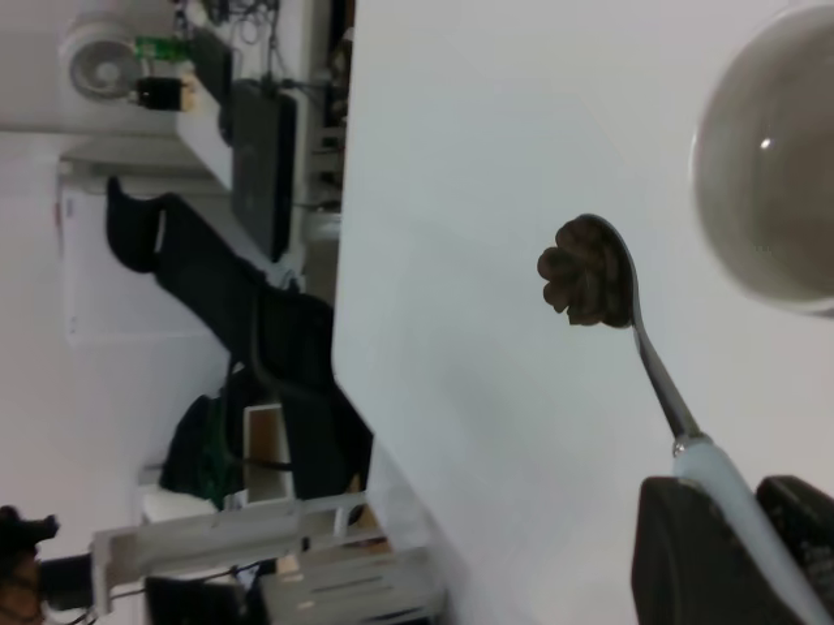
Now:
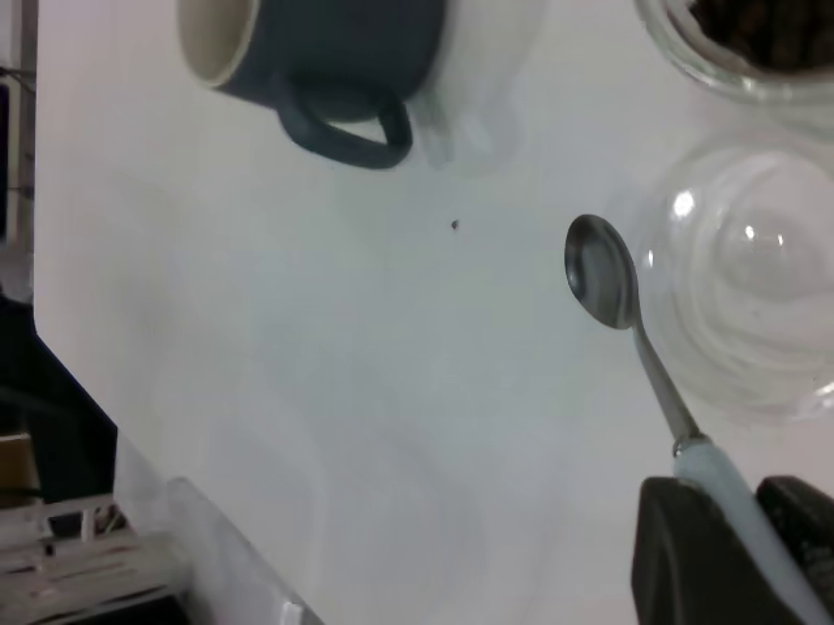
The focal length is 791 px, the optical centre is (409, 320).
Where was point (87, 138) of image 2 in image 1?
[414, 200]
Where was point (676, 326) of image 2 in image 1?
out of view
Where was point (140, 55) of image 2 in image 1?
[499, 123]
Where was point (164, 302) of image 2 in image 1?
[512, 415]
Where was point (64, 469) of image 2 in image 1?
[315, 452]
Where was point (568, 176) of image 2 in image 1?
out of view
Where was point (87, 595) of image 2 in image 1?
[349, 610]
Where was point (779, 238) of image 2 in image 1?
out of view
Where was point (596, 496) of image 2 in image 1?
out of view
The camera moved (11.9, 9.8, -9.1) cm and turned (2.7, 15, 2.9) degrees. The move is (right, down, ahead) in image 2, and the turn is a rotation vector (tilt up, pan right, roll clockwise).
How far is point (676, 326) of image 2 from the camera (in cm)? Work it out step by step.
In image 1: out of view, so can't triangulate
Depth ≈ 25.7 cm
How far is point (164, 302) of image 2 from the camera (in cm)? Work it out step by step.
In image 1: (512, 415)
Lens distortion: small
Corrected for the turn = (512, 415) rotated by (-2.7, -15, -2.9) degrees = (309, 453)
Shift in y = 453 - 302 = 151 px
Pixels from centre = 453 - 320 = 133 px
Depth = (focal length * move down - pixels from centre * move ahead) / shift = (791 * 9.8 - 133 * (-9.1)) / 151 = (7751.8 - (-1210.3)) / 151 = 8962.1 / 151 = 59.4 cm
